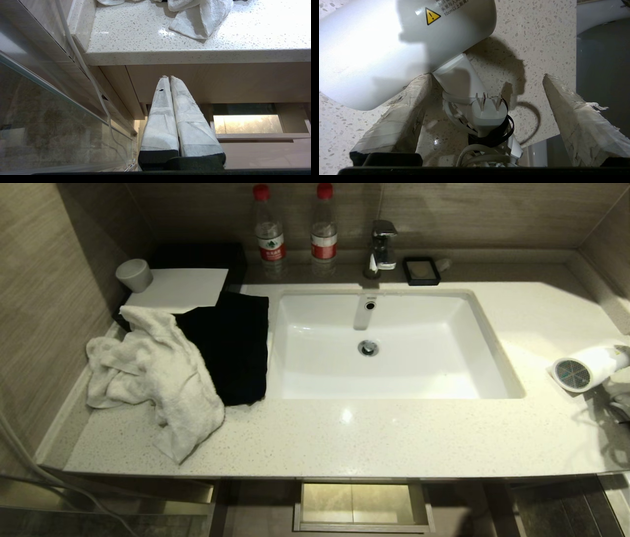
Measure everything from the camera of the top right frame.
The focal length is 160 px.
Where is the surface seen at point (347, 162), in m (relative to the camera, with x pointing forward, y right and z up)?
(0.170, -0.141, -0.083)

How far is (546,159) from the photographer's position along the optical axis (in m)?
0.547

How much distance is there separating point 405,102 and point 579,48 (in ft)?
3.311

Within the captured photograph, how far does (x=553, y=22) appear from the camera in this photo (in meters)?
0.193

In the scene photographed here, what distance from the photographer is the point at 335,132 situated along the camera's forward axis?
15.9cm

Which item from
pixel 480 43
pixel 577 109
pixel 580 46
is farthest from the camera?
pixel 580 46

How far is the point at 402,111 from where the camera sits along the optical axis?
3.27 inches

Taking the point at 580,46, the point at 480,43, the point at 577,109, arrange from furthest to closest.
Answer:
the point at 580,46, the point at 480,43, the point at 577,109

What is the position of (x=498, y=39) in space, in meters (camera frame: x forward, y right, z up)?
(0.180, 0.028, 0.056)

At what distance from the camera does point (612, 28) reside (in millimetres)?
856

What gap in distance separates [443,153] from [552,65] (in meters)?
0.185

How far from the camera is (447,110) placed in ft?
0.573

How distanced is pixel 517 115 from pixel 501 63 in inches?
3.05

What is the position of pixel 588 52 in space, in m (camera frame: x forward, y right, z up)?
(0.860, 0.638, 0.199)

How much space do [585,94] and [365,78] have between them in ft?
3.442

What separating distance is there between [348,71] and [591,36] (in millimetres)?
1074

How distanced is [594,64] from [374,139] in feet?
3.578

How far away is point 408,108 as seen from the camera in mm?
85

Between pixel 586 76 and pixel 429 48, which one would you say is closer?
pixel 429 48

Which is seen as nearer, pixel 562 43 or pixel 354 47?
pixel 354 47

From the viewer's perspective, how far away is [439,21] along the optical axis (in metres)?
0.096

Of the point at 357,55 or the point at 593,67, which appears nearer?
the point at 357,55

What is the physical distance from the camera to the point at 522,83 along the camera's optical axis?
20.5 centimetres
